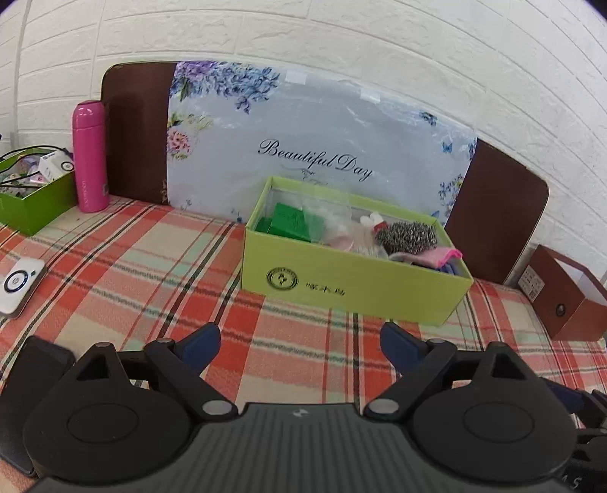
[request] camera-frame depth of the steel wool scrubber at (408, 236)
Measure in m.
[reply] 0.327 m
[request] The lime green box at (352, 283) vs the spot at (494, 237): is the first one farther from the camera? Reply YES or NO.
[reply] NO
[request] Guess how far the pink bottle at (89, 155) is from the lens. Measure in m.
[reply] 0.350 m
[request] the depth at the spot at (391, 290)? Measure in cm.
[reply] 31.2 cm
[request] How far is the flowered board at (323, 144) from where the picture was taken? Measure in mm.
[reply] 387 mm
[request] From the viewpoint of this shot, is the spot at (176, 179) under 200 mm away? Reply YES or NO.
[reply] NO
